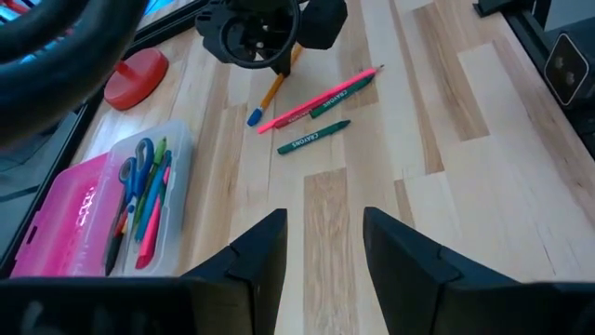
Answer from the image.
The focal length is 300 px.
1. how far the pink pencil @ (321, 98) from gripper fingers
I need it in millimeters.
277 millimeters
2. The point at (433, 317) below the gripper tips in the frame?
yes
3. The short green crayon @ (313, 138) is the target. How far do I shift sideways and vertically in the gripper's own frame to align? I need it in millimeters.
right 5 millimeters, then down 26 millimeters
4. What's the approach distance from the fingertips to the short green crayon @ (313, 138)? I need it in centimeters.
23.6 centimeters
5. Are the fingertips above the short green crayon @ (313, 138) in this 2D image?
no
